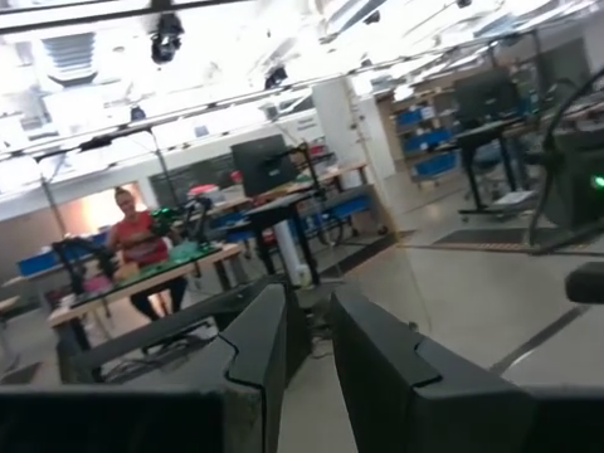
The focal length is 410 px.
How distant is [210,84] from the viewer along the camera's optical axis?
4.98 m

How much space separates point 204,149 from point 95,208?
4.814ft

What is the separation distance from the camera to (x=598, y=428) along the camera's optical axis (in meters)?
0.04

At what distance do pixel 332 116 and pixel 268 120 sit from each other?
818mm

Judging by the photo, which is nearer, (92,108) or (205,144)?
(92,108)

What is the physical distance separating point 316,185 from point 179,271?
1438mm

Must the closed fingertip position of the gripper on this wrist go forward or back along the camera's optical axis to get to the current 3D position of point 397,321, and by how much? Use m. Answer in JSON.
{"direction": "back", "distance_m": 0.025}

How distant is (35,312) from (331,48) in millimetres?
4937

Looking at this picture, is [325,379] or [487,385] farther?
[325,379]

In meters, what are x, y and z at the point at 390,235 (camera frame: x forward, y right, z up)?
(5.058, 1.068, -0.116)

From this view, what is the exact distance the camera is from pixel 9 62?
321.5cm

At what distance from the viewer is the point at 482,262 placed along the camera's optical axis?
136.40 inches

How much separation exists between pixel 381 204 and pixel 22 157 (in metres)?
4.12

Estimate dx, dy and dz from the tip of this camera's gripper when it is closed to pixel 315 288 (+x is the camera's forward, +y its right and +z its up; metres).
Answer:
(3.673, 0.113, -0.555)

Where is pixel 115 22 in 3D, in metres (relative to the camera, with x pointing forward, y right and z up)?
(3.099, -1.472, 1.611)

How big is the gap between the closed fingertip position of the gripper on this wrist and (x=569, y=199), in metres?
0.30

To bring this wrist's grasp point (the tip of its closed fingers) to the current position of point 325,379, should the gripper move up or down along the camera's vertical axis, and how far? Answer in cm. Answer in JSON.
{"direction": "down", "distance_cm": 88.5}

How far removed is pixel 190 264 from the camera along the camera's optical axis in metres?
2.65

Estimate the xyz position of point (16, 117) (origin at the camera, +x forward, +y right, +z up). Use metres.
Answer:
(3.922, -2.902, 1.111)

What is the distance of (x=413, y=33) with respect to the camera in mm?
5093

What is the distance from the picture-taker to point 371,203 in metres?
4.96

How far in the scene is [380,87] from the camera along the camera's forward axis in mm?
5354

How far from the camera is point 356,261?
4.46m

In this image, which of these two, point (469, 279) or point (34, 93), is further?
point (34, 93)

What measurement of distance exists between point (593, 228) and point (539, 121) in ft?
14.80

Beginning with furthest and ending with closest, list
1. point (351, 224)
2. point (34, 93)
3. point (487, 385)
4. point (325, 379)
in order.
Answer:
point (351, 224)
point (34, 93)
point (325, 379)
point (487, 385)

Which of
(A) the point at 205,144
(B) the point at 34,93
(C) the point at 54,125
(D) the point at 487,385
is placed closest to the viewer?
(D) the point at 487,385
